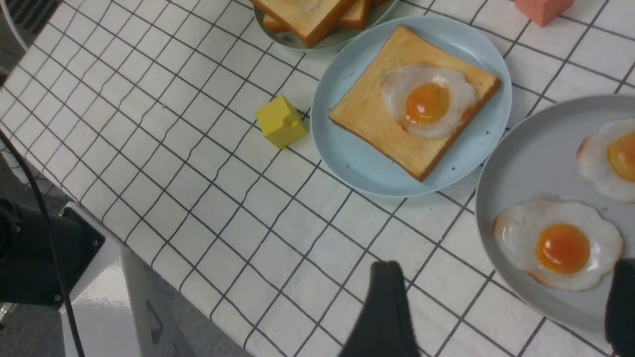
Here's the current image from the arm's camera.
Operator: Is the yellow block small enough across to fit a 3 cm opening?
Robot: No.
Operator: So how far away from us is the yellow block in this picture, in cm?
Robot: 45 cm.
